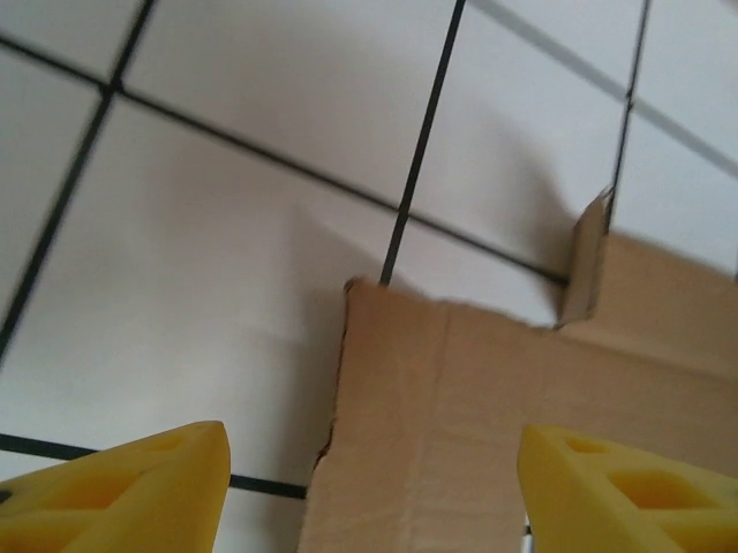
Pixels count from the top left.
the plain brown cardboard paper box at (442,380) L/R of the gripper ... right
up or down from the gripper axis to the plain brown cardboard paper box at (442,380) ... down
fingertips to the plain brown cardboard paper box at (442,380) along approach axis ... 6cm
